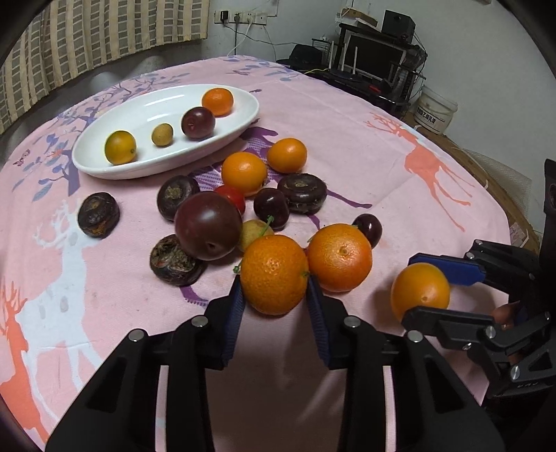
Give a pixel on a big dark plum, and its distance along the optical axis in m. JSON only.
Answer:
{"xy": [207, 226], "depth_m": 0.110}

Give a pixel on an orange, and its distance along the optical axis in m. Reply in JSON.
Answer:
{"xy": [274, 274], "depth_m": 0.101}

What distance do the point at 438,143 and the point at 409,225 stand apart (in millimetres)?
1141

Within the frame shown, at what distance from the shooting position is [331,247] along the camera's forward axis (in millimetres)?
119

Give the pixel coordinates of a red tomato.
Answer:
[232,196]

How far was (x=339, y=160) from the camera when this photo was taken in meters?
0.233

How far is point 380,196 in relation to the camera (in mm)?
201

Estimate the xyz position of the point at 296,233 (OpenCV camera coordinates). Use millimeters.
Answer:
(17, 4, 164)

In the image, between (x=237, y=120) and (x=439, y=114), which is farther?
(x=439, y=114)

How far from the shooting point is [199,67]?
48.3 centimetres

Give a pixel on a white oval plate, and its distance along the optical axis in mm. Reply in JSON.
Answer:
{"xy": [146, 115], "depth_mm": 257}

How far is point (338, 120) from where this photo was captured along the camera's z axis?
11.87 inches

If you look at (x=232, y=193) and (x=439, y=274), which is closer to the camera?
(x=439, y=274)

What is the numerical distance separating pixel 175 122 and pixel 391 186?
0.291m

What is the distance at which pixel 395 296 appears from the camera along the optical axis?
0.329 feet

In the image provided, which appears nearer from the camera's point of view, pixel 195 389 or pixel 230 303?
pixel 195 389

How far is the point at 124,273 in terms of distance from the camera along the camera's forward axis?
4.88 inches

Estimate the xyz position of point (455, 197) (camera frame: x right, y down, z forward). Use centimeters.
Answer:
(26.4, -4.6, 22.6)

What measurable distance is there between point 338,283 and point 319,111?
1.005 ft

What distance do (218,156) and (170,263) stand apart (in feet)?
0.438

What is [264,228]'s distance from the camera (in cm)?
13.7
